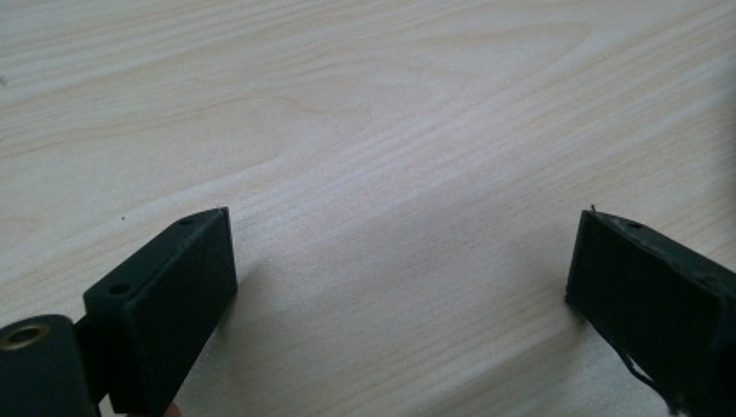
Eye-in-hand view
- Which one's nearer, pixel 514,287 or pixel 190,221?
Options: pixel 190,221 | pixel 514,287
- pixel 190,221
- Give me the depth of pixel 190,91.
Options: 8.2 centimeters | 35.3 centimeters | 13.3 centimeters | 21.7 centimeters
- 13.3 centimeters
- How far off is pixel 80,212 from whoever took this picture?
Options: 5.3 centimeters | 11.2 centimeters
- 11.2 centimeters
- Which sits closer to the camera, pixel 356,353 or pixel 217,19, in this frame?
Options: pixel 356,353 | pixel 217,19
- pixel 356,353
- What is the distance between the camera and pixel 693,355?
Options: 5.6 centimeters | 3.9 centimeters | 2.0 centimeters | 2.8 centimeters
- 5.6 centimeters
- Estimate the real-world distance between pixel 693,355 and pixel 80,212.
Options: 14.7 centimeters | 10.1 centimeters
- 14.7 centimeters
